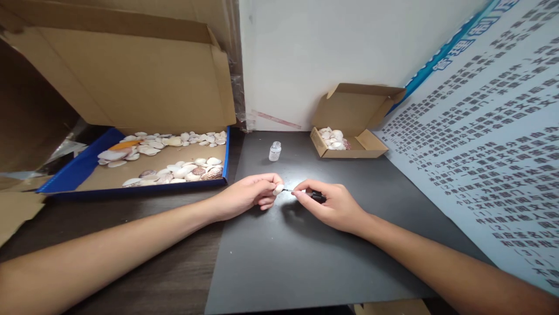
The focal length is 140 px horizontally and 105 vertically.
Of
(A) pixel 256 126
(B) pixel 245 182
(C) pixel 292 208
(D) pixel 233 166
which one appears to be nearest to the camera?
(B) pixel 245 182

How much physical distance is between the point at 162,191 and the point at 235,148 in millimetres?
184

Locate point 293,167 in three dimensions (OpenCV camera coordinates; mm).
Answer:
(43, 36, 332)

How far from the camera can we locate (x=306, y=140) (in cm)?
42.7

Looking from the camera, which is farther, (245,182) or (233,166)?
(233,166)

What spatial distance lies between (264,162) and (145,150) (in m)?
0.269

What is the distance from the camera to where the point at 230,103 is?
31.5 cm

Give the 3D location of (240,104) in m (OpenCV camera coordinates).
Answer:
(-0.087, -0.168, 0.337)

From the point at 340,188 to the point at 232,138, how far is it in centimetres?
30.9

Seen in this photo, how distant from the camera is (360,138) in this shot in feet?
1.459

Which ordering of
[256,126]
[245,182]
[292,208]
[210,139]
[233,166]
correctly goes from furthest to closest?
[256,126] → [210,139] → [233,166] → [292,208] → [245,182]

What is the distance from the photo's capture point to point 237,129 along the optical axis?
0.416 metres

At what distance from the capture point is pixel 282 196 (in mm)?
270

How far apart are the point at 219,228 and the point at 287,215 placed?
0.112m

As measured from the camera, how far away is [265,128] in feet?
1.364

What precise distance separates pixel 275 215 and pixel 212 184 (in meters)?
0.138

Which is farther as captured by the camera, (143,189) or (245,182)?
(143,189)

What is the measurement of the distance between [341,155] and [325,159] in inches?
1.55

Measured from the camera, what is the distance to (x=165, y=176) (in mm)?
265

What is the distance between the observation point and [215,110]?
0.336 m

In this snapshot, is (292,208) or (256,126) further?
(256,126)

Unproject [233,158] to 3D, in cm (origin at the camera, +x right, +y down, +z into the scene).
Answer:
(-10.1, 0.7, 33.2)

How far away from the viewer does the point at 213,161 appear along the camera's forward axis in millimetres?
314
